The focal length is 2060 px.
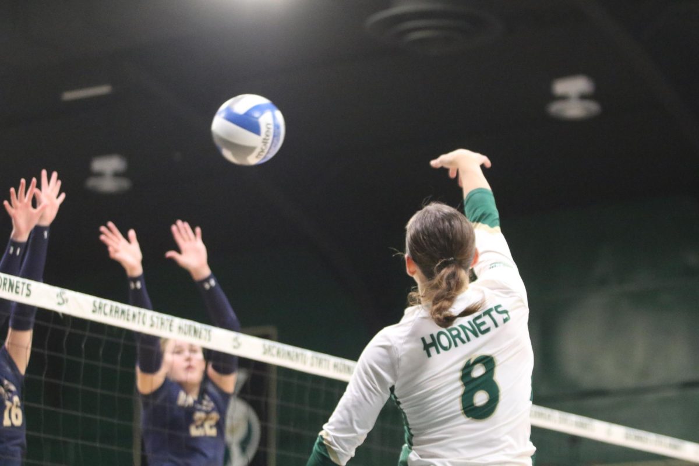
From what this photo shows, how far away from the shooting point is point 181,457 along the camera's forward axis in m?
12.5

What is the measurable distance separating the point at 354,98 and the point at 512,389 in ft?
54.8

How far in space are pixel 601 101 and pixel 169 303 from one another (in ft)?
33.1

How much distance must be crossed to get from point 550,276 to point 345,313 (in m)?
3.46

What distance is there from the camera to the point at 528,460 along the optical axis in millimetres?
5354

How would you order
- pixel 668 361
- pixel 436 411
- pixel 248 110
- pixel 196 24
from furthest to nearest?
pixel 668 361
pixel 196 24
pixel 248 110
pixel 436 411

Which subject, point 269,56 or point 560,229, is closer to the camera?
point 269,56

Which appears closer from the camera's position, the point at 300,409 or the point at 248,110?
the point at 248,110

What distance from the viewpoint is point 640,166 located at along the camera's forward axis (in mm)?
23649

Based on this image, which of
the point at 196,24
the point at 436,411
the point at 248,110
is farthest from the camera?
the point at 196,24

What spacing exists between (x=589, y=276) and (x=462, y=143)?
2491 millimetres

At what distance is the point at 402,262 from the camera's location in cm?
2588

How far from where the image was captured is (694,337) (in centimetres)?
2331

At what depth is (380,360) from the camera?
17.2ft

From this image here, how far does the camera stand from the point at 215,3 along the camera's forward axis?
18.0m

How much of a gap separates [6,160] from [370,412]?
19.7 metres

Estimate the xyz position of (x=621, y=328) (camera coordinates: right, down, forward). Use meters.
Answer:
(3.19, 1.12, 24.17)

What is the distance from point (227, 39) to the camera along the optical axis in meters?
19.6

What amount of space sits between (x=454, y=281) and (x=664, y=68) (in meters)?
15.2

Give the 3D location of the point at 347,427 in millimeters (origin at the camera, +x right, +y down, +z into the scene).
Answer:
(-5, 488, 5168)

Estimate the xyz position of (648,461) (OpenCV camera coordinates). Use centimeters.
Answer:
(329, 251, 2270)

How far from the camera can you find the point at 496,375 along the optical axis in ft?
17.6
